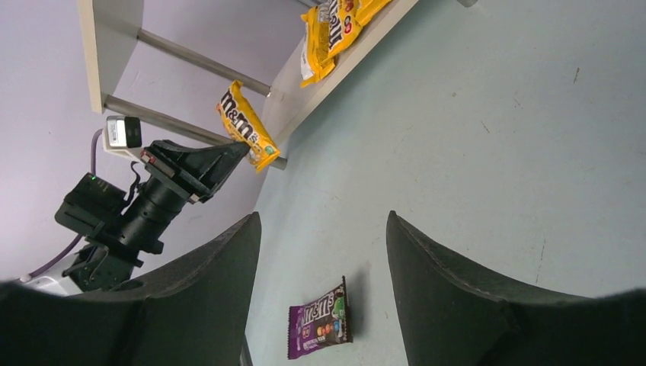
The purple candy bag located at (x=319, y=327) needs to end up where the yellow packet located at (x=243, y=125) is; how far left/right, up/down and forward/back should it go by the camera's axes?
4.0in left, 9.1in up, 3.2in forward
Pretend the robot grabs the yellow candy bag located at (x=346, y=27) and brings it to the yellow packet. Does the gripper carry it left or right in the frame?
left
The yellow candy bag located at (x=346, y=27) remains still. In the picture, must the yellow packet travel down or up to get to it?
up
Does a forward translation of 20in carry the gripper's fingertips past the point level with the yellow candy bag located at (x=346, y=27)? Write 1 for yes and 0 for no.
1
